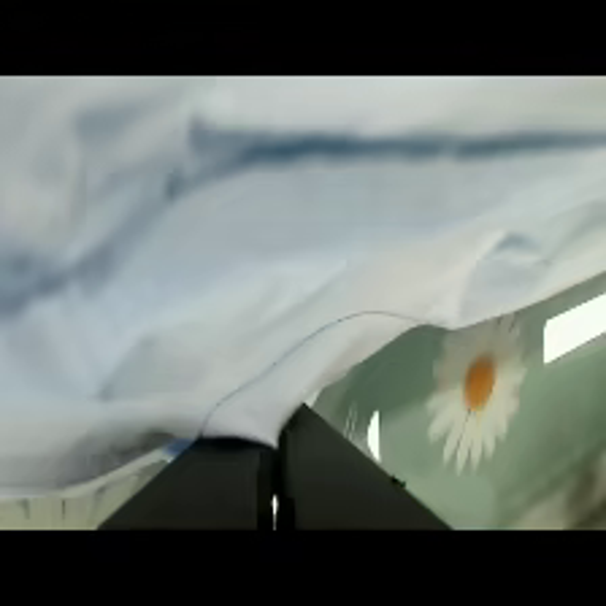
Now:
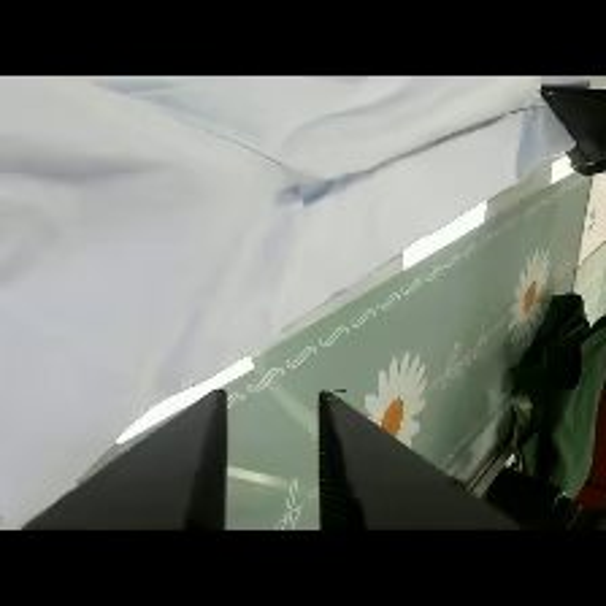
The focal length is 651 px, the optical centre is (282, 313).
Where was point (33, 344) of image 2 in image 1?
[40, 116]
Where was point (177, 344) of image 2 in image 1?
[202, 178]
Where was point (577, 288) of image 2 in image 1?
out of view
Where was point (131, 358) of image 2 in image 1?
[148, 173]
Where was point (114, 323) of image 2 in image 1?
[130, 126]
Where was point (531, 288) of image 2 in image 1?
out of view
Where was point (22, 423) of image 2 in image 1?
[25, 199]
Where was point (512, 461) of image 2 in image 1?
out of view
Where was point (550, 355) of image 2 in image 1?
out of view
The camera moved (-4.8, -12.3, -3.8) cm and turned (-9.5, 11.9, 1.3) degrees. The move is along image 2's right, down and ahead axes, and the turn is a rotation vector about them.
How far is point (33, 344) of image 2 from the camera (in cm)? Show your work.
In image 1: (40, 116)
Lens distortion: small
Corrected for the turn = (40, 116) rotated by (9.5, -11.9, -1.3) degrees = (-162, -32)
Parallax in y = -32 - 344 = -376 px
Pixels from centre = -32 - 313 = -345 px
Depth = (focal length × move down - pixels from centre × move ahead) / parallax = (651 × (-12.3) - (-345) × (-3.8)) / (-376) = (-8007.3 - 1311) / (-376) = -9318.3 / (-376) = 24.8 cm
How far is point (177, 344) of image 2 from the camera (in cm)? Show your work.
In image 1: (202, 178)
Lens distortion: small
Corrected for the turn = (202, 178) rotated by (9.5, -11.9, -1.3) degrees = (46, 53)
Parallax in y = 53 - 344 = -291 px
Pixels from centre = 53 - 313 = -260 px
Depth = (focal length × move down - pixels from centre × move ahead) / parallax = (651 × (-12.3) - (-260) × (-3.8)) / (-291) = (-8007.3 - 988) / (-291) = -8995.3 / (-291) = 30.9 cm
